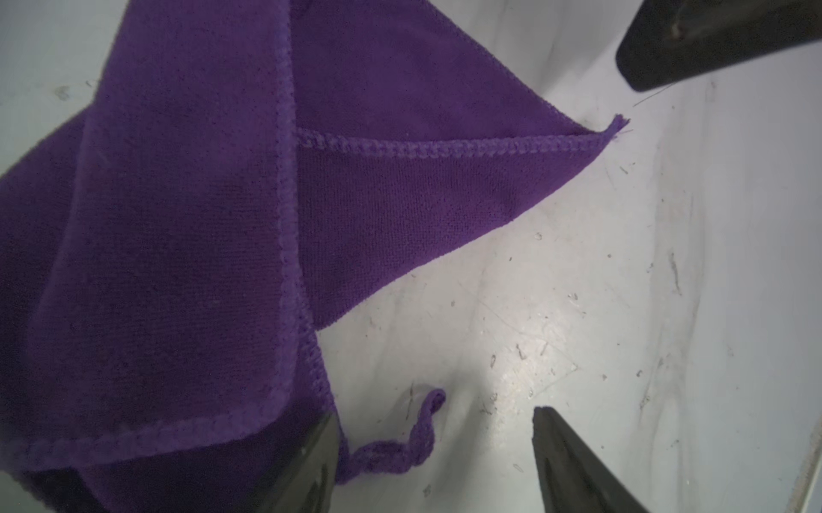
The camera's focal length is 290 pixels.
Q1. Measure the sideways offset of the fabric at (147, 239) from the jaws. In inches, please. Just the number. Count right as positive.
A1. -3.3

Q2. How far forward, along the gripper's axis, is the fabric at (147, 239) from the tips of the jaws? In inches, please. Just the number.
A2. 0.7

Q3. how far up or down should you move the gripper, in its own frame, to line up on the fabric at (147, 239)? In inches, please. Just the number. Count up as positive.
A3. +2.1

